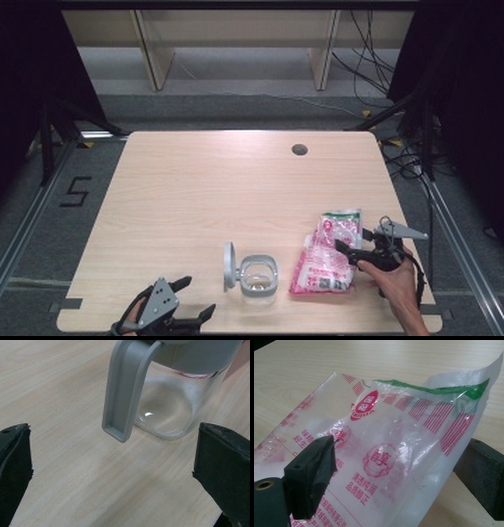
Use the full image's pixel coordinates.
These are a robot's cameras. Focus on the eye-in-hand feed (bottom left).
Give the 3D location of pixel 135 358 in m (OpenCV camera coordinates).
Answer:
(0.006, -0.040, 0.127)

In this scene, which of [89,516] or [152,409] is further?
[152,409]

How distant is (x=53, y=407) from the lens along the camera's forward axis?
0.209m

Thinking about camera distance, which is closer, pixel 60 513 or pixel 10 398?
pixel 60 513

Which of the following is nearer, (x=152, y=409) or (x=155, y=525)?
(x=155, y=525)

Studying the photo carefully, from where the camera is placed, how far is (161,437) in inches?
8.01

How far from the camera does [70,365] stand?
0.837 feet

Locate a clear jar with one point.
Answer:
[174, 406]

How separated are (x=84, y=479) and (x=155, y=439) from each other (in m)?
0.069

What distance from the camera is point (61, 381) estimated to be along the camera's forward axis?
0.769 ft

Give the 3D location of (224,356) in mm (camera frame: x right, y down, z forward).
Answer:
(59, -46, 147)

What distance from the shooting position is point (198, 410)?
0.665ft

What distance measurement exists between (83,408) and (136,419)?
50 millimetres

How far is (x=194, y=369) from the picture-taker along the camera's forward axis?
5.74 inches

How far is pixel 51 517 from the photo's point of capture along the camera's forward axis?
14.7cm

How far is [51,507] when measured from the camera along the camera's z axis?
152 millimetres

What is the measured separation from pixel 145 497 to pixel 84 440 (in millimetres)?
64

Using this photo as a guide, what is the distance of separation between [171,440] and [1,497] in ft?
0.516
